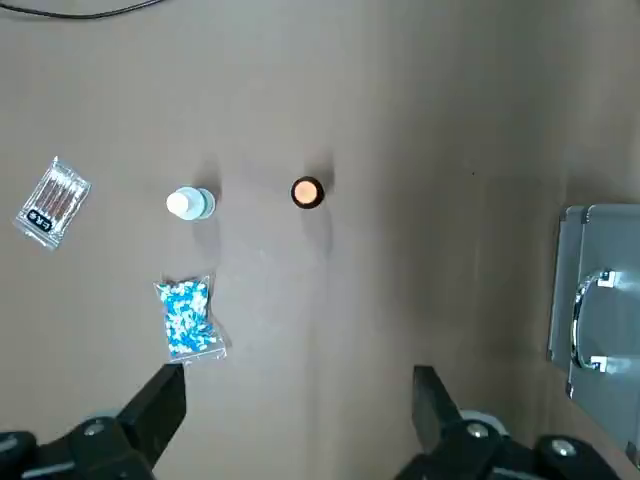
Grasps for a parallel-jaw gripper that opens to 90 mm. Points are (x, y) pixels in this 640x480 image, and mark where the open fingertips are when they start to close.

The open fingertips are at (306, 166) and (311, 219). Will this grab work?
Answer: Yes

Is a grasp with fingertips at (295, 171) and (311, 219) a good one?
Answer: Yes

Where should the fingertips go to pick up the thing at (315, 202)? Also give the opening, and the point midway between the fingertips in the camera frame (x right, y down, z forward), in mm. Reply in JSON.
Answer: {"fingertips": [[297, 214], [318, 173]], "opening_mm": 62, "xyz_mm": [-19, -71, 532]}

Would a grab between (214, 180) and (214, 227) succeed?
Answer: No

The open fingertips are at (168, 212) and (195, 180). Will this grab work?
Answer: Yes

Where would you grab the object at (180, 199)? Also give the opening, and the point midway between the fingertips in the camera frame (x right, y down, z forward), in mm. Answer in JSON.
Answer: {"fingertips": [[190, 179], [190, 226]], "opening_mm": 66, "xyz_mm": [-184, -59, 542]}

